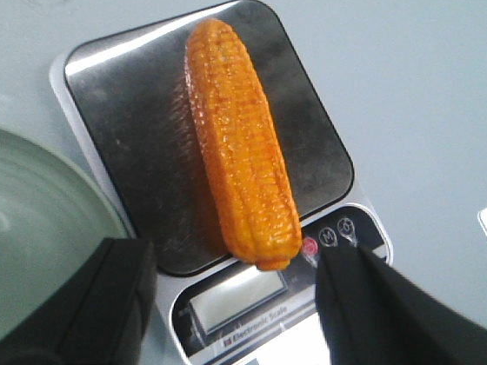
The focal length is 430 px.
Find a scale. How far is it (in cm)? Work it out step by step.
Pixel: (119, 84)
Edge pixels: (153, 24), (297, 324)
Span in pixels = √((297 − 153)² + (324 − 24)²) = 333 px
Actual span ≈ 19.2 cm
Depth = focal length × actual span ÷ span in pixels = 430 × 19.2 ÷ 333 = 24.8 cm
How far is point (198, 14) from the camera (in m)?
0.256
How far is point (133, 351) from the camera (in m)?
0.089
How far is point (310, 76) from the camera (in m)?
0.314
